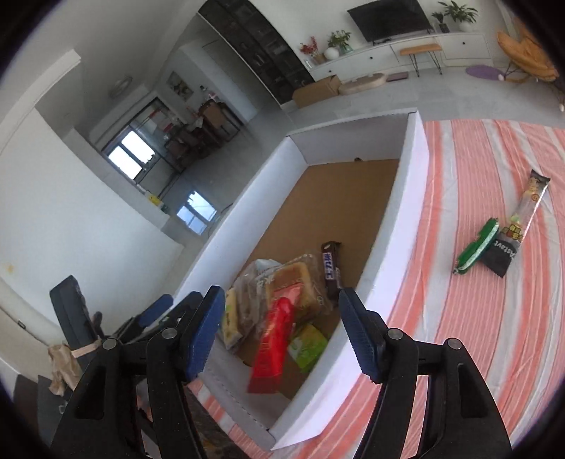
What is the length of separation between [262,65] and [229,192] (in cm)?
204.9

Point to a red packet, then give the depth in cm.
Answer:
(275,346), 22.8 cm

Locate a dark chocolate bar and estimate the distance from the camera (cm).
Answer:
(330, 265), 29.8 cm

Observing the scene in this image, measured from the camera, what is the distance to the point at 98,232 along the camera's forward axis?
53.54 inches

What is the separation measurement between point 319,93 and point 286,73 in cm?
72.0

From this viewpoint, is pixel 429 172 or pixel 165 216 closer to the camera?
pixel 429 172

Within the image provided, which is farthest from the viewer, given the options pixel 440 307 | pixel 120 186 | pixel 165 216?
pixel 165 216

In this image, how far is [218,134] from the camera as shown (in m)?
3.669

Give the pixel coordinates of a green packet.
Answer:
(476,247)

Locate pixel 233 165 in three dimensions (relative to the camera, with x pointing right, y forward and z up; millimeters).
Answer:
(-617, 2782, 922)

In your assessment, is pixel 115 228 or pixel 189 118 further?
pixel 189 118

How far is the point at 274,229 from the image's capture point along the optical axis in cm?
44.7

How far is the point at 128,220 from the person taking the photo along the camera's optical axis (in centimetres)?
156.9

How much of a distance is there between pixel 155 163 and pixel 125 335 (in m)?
5.051

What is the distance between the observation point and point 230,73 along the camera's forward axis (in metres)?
3.376

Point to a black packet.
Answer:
(499, 257)

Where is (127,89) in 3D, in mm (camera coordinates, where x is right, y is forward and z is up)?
(-3174, 2956, 3028)

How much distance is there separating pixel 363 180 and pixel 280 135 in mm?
2287

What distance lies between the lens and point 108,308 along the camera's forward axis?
56.30 inches

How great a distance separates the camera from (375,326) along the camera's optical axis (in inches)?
3.02

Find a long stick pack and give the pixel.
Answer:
[530, 204]

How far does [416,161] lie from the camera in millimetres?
238
